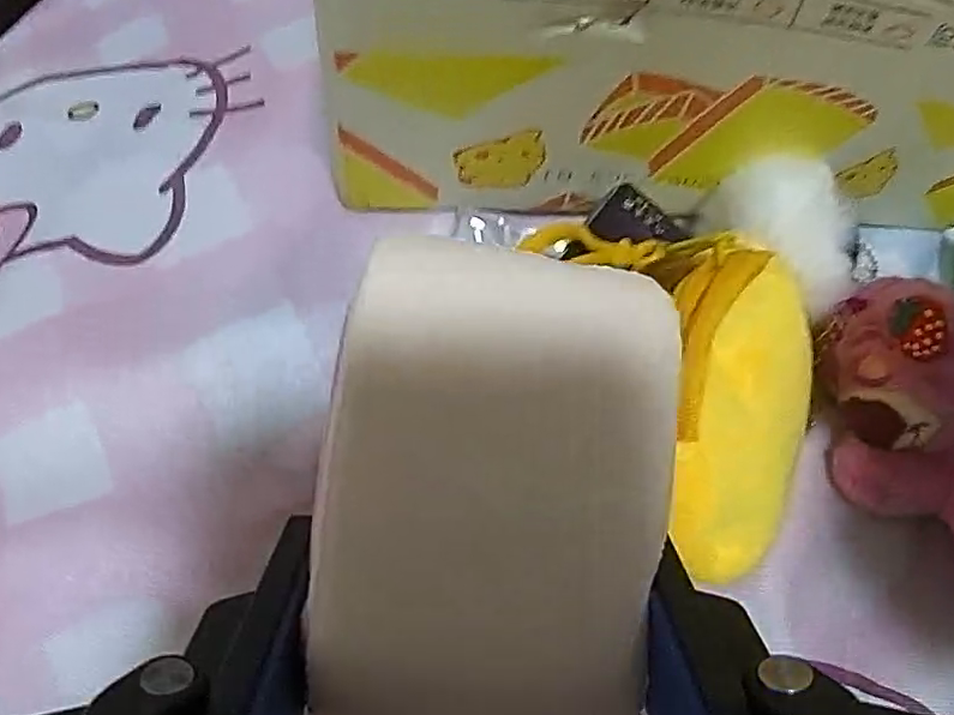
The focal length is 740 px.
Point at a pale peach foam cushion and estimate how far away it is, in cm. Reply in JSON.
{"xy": [496, 487], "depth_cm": 9.5}
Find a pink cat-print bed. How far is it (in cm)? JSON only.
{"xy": [102, 403], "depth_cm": 20.2}
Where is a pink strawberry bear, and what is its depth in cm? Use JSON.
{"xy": [916, 403], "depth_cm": 17.8}
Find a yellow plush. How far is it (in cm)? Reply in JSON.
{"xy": [736, 415], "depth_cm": 15.7}
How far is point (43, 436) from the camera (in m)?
0.195
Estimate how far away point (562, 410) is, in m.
0.099
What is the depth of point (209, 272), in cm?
22.7
